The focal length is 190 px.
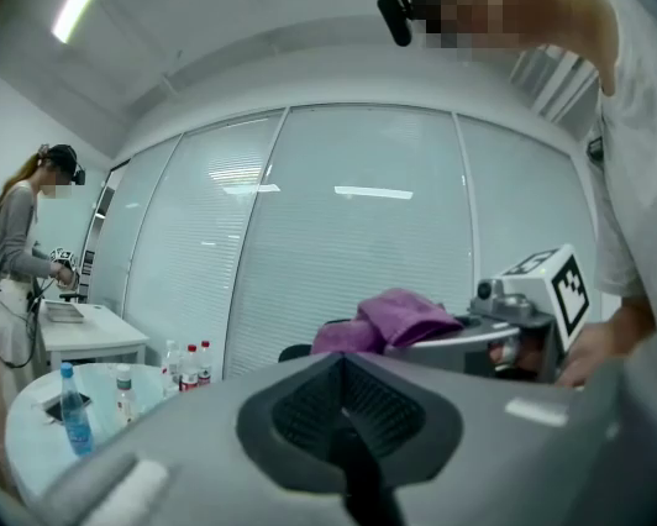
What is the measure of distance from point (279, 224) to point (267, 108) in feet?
3.298

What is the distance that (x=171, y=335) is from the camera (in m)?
0.898

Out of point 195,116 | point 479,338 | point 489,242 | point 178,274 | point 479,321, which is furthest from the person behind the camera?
point 195,116

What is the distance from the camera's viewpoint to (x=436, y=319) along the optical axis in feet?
0.384

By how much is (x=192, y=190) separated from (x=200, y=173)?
14.4 centimetres

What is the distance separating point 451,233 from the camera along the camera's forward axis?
2.538 ft

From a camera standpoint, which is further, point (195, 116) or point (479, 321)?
point (195, 116)

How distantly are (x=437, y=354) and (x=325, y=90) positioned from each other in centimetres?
163.6

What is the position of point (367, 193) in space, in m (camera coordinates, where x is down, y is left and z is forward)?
(-0.346, -0.191, 0.875)

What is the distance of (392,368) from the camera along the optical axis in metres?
0.083

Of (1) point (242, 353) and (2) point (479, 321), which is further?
(1) point (242, 353)

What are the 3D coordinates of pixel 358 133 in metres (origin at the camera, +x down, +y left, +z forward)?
(-0.763, -0.176, 0.960)

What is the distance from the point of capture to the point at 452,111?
2.880ft

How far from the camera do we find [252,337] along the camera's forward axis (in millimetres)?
821

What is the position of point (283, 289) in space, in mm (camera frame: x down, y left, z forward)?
(123, 209, 845)

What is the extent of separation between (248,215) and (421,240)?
0.887 metres

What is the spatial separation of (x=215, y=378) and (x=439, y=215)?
1387 millimetres

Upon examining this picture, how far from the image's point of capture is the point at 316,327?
2.577ft

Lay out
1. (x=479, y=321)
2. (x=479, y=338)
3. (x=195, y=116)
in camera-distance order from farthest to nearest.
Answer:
(x=195, y=116)
(x=479, y=321)
(x=479, y=338)

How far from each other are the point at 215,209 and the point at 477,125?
5.830 feet

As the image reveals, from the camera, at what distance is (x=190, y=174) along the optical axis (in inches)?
44.87

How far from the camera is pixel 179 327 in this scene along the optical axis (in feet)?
2.943

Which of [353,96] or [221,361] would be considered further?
[353,96]
